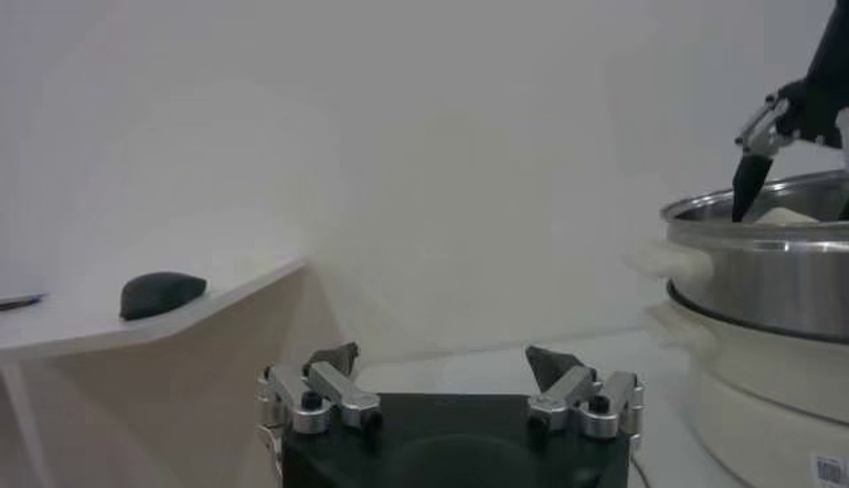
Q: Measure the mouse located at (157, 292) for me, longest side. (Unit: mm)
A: About 95mm.
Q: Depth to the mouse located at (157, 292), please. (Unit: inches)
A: About 18.7in.
